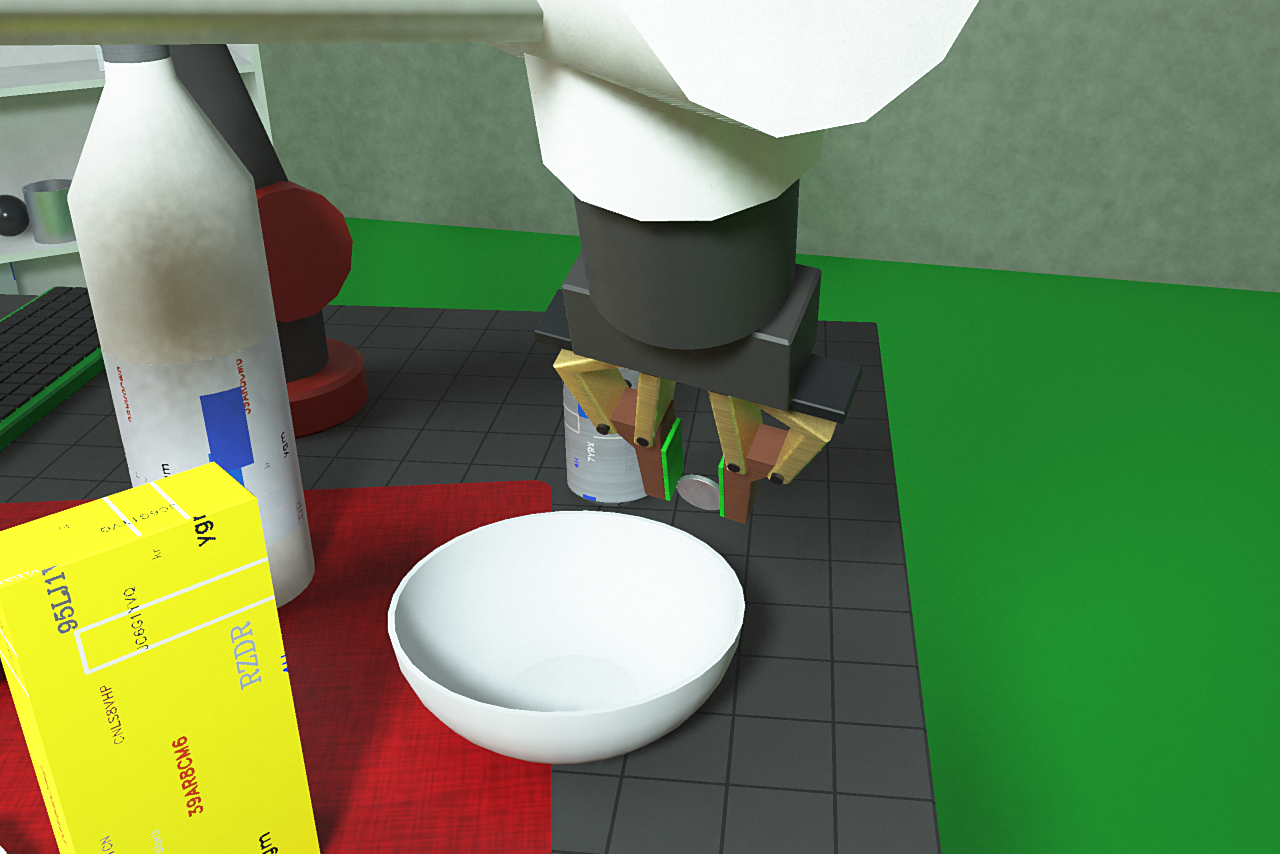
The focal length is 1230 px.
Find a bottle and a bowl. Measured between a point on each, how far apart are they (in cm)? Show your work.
Bottle: at (186, 299), depth: about 59.5 cm
Bowl: at (567, 633), depth: about 65.0 cm
Offset across the image: about 25.0 cm
Depth offset = 65.0 - 59.5 = 5.5 cm
Straight-line distance = sqrt(offset across the image^2 + depth offset^2) = sqrt(25.0^2 + 5.5^2) = 25.6 cm
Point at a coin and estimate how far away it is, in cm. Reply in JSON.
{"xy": [699, 491], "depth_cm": 45.0}
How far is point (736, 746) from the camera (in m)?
0.58
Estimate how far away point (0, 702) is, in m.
0.62
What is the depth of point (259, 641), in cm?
46.1
